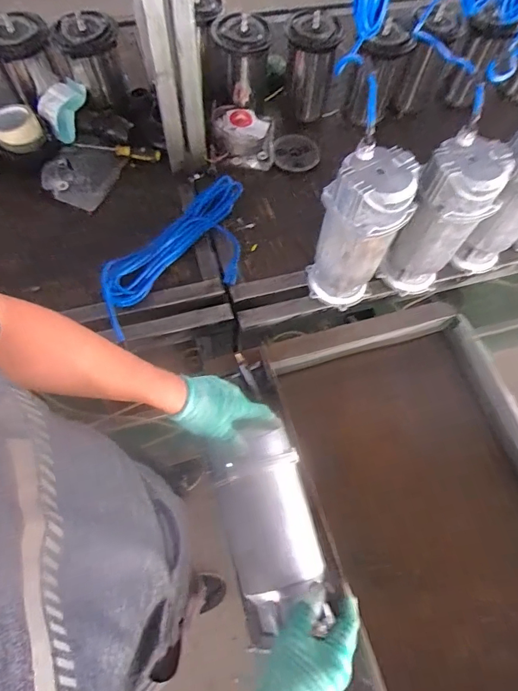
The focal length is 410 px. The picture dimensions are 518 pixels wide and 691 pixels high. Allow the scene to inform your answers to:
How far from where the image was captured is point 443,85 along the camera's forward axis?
3.746ft

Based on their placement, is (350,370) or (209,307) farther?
(350,370)

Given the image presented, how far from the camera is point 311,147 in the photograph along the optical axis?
1.055m

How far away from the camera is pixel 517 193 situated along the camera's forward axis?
2.327ft

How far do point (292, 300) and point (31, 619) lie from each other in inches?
27.65

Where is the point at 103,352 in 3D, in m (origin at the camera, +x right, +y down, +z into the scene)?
(-0.186, 0.008, 0.488)

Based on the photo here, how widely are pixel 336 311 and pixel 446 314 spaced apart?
0.233 meters

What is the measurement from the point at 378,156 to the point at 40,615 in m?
0.675

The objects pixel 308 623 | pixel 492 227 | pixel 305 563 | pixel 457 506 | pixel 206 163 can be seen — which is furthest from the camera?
pixel 206 163

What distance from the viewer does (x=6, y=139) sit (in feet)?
3.016

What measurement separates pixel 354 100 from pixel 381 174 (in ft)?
1.996

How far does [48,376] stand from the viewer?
1.484 ft

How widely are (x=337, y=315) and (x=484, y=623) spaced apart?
2.191ft

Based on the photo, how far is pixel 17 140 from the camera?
91.9 cm

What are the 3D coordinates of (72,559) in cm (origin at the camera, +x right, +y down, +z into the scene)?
(-13.4, 15.3, 29.1)

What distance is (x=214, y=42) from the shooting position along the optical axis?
3.133 feet

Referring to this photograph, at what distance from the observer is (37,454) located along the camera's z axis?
282 mm

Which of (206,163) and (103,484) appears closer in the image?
(103,484)

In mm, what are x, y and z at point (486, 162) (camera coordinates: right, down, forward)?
(352, -284, 629)

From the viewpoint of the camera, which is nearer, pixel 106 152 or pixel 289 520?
pixel 289 520

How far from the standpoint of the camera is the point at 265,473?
58.1 centimetres

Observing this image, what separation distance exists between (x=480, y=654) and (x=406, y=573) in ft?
0.563

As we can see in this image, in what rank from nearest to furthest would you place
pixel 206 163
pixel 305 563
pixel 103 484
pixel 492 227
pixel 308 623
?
pixel 103 484 < pixel 308 623 < pixel 305 563 < pixel 492 227 < pixel 206 163
